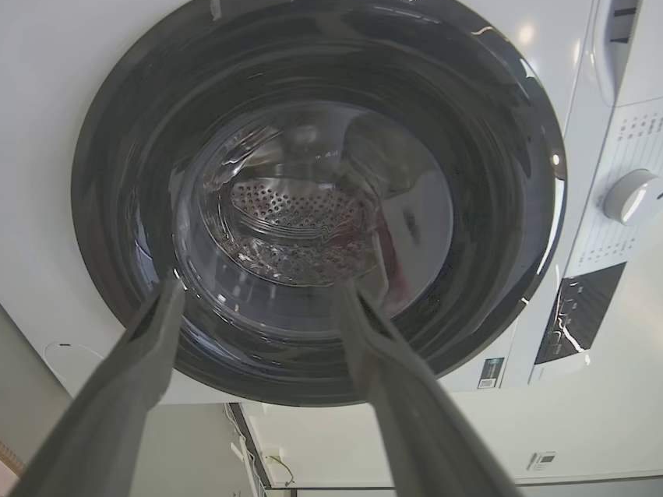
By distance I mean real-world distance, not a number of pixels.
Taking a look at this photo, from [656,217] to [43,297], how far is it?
74.8cm

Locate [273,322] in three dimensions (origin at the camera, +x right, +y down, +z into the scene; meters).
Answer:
(-0.076, 0.097, 0.490)

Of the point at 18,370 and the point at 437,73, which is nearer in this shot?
the point at 437,73

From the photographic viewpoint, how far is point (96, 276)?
1.240 feet

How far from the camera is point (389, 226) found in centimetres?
43.4

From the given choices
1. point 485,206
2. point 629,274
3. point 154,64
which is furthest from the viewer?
point 629,274

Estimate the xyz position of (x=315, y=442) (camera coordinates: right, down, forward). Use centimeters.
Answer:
(-6.2, 71.0, 141.0)

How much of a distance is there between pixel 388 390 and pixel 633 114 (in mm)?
412

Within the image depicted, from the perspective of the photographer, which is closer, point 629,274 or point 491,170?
point 491,170

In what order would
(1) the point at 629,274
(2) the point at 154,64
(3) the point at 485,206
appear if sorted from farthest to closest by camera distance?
1. (1) the point at 629,274
2. (3) the point at 485,206
3. (2) the point at 154,64

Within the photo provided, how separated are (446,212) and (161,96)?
0.286 m

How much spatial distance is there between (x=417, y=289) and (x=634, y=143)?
0.787 feet

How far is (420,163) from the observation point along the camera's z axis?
372 mm

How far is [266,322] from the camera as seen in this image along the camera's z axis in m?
0.487

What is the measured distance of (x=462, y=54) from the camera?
0.302 metres

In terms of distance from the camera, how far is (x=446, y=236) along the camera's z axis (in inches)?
16.08

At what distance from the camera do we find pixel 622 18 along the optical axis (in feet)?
1.041

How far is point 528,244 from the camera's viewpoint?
0.390 metres

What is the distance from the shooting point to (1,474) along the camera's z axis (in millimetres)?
336

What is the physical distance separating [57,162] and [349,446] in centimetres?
141.8

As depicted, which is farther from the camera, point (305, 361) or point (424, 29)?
point (305, 361)

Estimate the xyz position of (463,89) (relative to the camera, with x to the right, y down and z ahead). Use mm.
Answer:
(104, -127, 318)

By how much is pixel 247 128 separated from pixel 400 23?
154 mm
